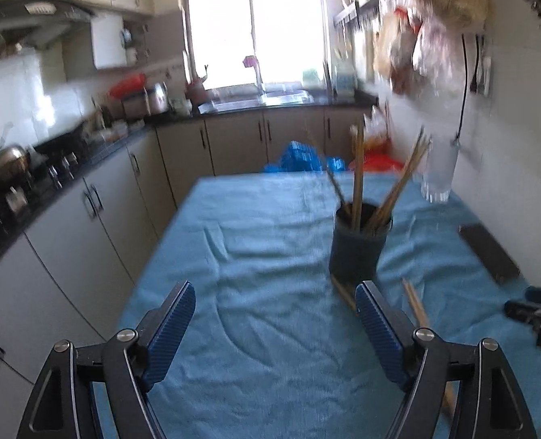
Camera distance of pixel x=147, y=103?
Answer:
4.4 feet.
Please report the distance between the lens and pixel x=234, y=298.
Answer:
1.1 feet.
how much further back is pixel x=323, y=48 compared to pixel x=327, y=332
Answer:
4.4 feet.
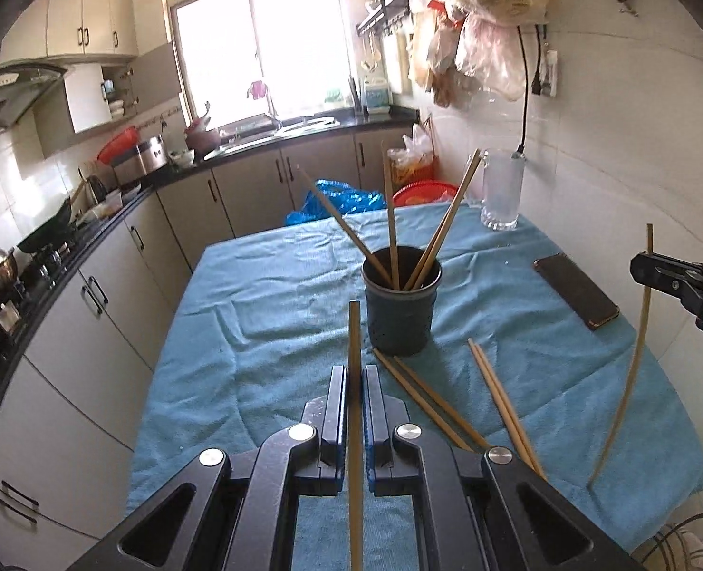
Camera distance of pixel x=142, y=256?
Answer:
3.7 feet.
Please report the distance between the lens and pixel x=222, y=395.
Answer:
1.0 feet.
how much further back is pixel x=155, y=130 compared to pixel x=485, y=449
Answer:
4.1 feet.
